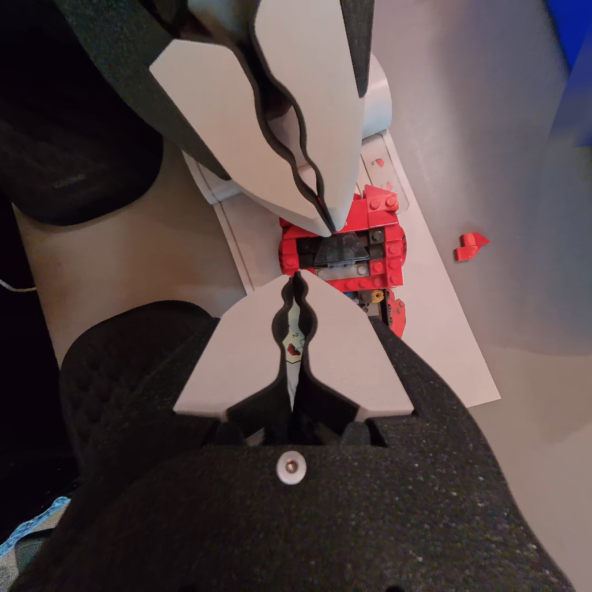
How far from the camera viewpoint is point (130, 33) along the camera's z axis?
0.075 m

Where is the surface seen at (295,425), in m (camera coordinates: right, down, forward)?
(-0.001, 0.088, 0.169)

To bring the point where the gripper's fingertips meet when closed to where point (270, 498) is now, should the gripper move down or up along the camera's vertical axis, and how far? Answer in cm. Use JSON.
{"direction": "down", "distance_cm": 4.7}

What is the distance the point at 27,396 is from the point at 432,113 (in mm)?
334

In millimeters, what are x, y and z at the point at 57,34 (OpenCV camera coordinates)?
(-161, -177, 168)

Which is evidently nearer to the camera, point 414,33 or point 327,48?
point 327,48

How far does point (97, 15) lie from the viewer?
0.073 m

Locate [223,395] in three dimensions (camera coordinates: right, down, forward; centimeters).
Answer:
(-2.0, 2.7, 6.8)

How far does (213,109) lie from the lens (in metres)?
0.088

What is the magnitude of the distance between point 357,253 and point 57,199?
20.9 cm

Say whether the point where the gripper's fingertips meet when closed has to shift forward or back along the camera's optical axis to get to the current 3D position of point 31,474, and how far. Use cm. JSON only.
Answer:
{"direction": "forward", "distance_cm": 2.9}

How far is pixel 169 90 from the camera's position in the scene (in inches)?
3.33

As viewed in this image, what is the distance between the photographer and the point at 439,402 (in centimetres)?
6.6

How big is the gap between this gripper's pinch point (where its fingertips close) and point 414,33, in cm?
17.8

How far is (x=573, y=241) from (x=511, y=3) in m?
0.151

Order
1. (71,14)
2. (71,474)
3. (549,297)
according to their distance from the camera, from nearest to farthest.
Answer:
(71,14), (549,297), (71,474)

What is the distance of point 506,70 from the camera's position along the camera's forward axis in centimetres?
15.3

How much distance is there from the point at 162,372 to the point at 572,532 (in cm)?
25.2

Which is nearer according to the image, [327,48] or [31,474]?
[327,48]

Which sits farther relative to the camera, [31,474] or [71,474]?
[71,474]

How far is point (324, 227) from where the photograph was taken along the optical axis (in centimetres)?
12.5

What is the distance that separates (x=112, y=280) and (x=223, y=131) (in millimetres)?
155

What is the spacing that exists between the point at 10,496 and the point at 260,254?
22.9 centimetres

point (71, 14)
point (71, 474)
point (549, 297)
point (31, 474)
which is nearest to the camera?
point (71, 14)

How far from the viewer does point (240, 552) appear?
0.040 m

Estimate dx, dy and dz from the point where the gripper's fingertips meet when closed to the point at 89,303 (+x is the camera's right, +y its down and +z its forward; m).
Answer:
(-0.157, 0.016, 0.046)

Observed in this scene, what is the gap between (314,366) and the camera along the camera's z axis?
0.076 m
